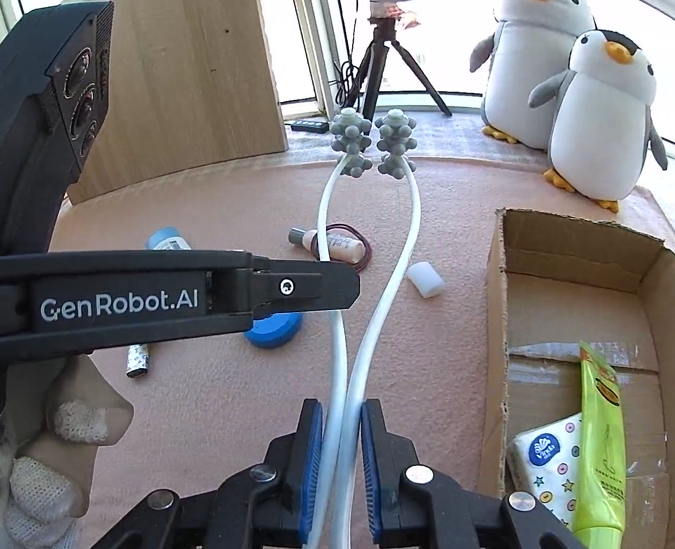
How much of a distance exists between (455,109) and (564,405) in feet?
1.609

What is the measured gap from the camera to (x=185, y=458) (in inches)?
7.78

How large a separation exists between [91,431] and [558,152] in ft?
1.474

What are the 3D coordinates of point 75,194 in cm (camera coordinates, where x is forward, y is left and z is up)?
(57.2, 58.5, 20.7)

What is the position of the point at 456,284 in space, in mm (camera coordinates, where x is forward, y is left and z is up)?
(261, -96, -6)

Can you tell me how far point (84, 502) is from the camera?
2.59 inches

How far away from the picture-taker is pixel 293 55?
498mm

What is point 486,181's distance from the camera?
0.352 meters

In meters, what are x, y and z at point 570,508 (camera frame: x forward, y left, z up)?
(0.106, -0.119, -0.112)

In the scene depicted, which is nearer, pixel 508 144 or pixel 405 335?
pixel 405 335

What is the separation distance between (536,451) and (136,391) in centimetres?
30.3

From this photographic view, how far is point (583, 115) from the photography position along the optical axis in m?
0.255

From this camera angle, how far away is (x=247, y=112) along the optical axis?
0.443m

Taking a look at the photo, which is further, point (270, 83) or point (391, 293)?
point (270, 83)

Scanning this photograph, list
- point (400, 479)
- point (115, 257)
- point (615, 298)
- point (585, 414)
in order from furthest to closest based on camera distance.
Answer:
point (615, 298), point (585, 414), point (400, 479), point (115, 257)

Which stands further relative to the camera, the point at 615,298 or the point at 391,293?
the point at 615,298

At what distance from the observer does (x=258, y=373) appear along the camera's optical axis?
0.237 metres

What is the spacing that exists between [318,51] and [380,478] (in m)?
0.546

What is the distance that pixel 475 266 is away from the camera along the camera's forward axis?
270mm

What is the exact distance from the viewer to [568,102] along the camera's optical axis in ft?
0.872

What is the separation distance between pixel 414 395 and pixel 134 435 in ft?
0.735

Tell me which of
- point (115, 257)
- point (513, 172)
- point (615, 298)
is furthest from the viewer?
point (513, 172)

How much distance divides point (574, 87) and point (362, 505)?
1.397 feet
